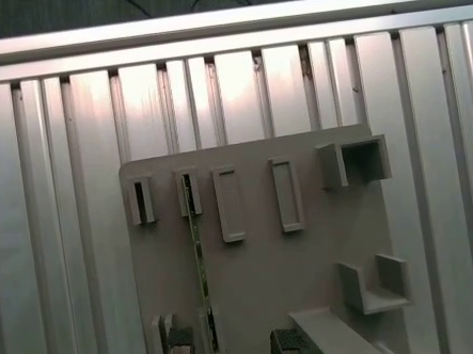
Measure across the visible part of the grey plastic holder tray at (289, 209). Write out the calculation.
Actual size ≈ 20.0 cm
Edges: (139, 299), (390, 255)
Apparent size = √((390 − 139)² + (299 − 255)²) = 255 px
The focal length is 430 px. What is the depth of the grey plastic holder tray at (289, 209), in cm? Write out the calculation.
Distance = focal length × actual size ÷ apparent size = 430 × 20.0 ÷ 255 = 33.7 cm
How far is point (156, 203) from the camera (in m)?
0.34
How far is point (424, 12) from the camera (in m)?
0.35
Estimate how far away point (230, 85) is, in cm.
34.8
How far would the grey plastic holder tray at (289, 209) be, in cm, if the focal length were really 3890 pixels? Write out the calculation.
Distance = focal length × actual size ÷ apparent size = 3890 × 20.0 ÷ 255 = 305.1 cm
